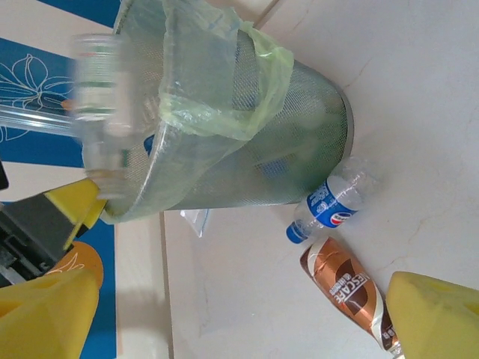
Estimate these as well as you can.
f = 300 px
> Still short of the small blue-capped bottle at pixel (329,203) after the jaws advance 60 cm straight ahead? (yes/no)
no
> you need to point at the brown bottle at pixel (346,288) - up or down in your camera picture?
The gripper should go down.
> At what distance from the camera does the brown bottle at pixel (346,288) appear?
Its depth is about 34.2 cm.
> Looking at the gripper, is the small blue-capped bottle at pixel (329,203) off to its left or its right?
Hmm, right.
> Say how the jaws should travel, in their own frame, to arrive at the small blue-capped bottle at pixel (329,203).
Shift 11.0 cm to the right, 11.9 cm down and 24.5 cm forward.
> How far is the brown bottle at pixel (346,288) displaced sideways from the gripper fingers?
About 12.3 cm to the right, I think.
